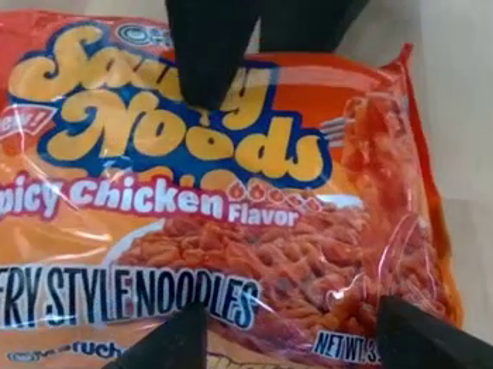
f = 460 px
(1) Does the packet near [186, 221] lie on the left-hand or right-hand side of the gripper?
Solution: left
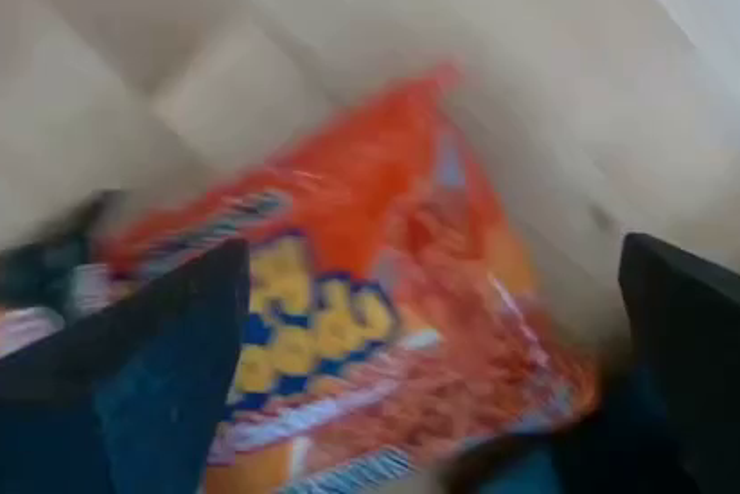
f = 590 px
(2) Does the orange-red loose packet near [342, 295] lie on the left-hand or right-hand side of the gripper?
Solution: left
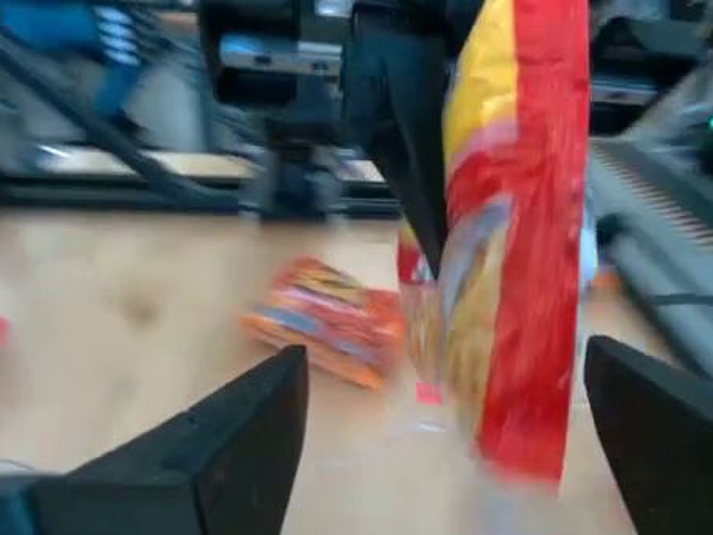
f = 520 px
(3) Does the packet near [518, 238] lie on the left-hand or right-hand side of the gripper?
Solution: right
